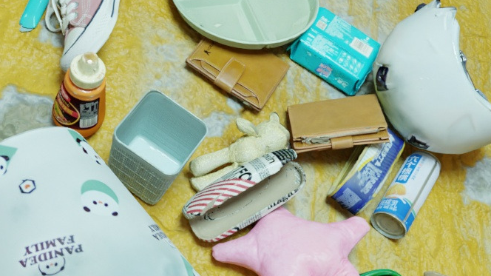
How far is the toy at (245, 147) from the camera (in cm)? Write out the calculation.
Edge pixels: (189, 180), (289, 131)
Physical span: about 15.0 cm
Span in pixels = sqrt((289 - 189)^2 + (180 - 131)^2) = 111 px
Focal length: about 680 px
Depth = focal length * physical span / span in pixels = 680 * 15.0 / 111 = 91.9 cm
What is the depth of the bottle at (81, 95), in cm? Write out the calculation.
Edge pixels: (98, 55), (70, 128)
Physical span: about 9.5 cm
Span in pixels = sqrt((98 - 70)^2 + (128 - 55)^2) = 78 px
Depth = focal length * physical span / span in pixels = 680 * 9.5 / 78 = 82.8 cm
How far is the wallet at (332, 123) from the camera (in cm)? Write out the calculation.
Edge pixels: (290, 130), (385, 117)
Physical span: about 13.5 cm
Span in pixels = sqrt((385 - 290)^2 + (130 - 117)^2) = 96 px
Depth = focal length * physical span / span in pixels = 680 * 13.5 / 96 = 95.6 cm
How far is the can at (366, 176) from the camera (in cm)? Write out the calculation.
Edge pixels: (392, 129), (343, 207)
Physical span: about 13.0 cm
Span in pixels = sqrt((392 - 343)^2 + (207 - 129)^2) = 92 px
Depth = focal length * physical span / span in pixels = 680 * 13.0 / 92 = 96.1 cm
